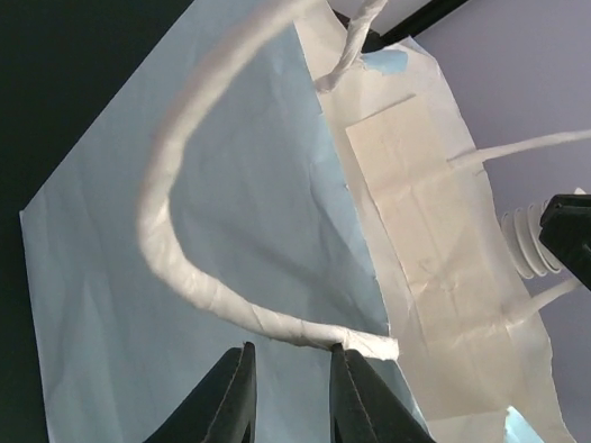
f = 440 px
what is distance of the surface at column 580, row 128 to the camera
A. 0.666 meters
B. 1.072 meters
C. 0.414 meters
A
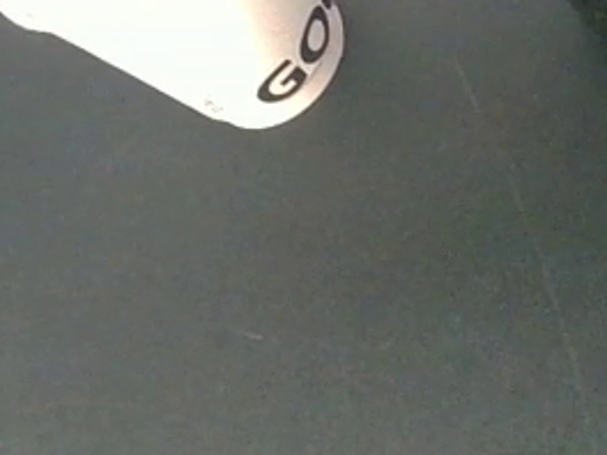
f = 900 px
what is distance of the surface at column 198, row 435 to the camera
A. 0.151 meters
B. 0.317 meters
B
